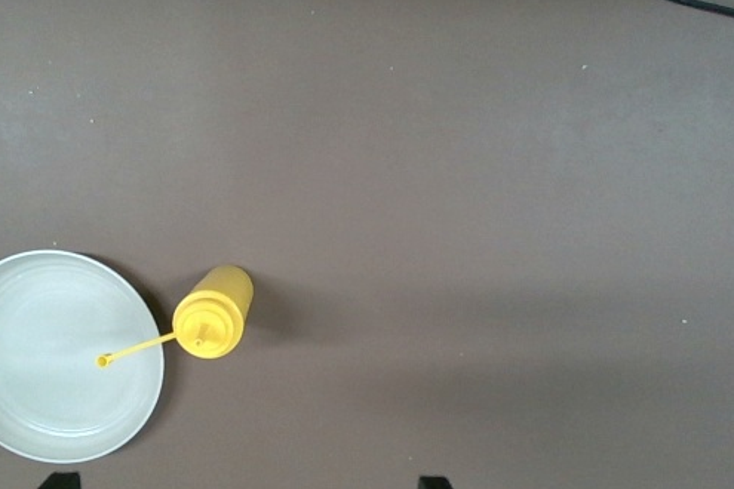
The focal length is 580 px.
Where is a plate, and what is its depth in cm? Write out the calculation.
Pixel: (33, 322)
Edges: (54, 251), (54, 461)
Size in the image = 461 - 251 = 210 px
Physical size ≈ 19.6 cm
Distance = focal length * physical size / size in the image = 580 * 19.6 / 210 = 54.1 cm
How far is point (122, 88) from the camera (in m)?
0.500
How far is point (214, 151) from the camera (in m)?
0.507
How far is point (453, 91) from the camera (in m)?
0.497
